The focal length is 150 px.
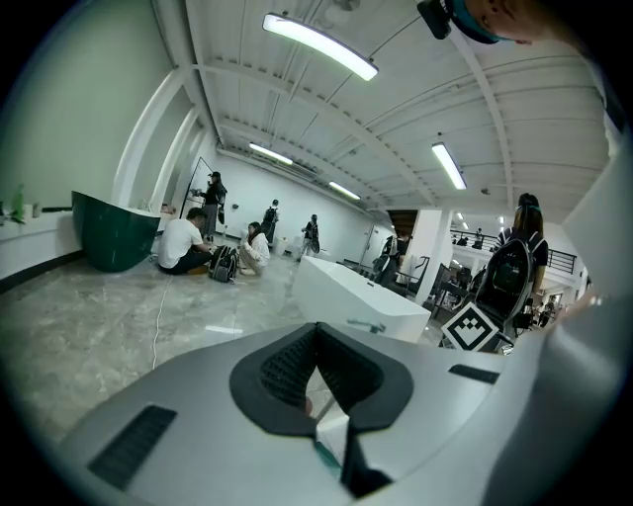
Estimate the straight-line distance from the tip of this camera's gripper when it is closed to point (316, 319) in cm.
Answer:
137.2

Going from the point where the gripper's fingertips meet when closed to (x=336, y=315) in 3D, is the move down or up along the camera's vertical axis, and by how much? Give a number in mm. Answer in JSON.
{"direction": "down", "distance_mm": 454}

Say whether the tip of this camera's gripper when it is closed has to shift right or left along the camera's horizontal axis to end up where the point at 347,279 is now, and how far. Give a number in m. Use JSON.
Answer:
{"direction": "right", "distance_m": 0.430}

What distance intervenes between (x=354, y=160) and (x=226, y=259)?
136.11 inches

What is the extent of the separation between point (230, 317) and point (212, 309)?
188 mm

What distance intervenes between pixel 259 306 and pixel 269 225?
2970 millimetres

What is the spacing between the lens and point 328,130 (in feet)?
8.07

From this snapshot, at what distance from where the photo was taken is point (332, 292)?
1.25m

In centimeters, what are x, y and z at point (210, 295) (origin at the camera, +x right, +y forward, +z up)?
(-105.4, 129.0, -43.4)

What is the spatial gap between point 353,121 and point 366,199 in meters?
3.24

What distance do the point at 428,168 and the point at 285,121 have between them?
3.06m

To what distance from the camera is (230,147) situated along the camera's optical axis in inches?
146.27

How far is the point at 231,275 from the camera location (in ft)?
5.58

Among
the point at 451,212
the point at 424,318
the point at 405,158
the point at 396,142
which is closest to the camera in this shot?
the point at 424,318

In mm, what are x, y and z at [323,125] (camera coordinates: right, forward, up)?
(157, 2316, 2388)

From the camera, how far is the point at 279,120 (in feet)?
7.67

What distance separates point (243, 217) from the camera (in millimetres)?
4419

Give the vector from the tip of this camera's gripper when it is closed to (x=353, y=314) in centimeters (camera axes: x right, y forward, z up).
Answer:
(25.5, 86.4, -38.4)

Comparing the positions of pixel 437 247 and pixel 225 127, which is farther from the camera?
pixel 437 247

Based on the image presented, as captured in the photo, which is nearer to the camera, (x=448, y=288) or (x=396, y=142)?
(x=396, y=142)

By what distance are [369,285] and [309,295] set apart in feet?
2.40

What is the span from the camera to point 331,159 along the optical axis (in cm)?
350.4

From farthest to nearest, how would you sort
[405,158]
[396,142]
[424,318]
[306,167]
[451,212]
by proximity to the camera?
[306,167] → [451,212] → [405,158] → [396,142] → [424,318]

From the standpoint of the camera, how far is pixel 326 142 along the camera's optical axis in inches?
112.53

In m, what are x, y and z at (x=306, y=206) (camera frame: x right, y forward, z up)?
(-0.327, 5.042, 1.586)

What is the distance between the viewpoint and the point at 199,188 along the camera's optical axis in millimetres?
2676
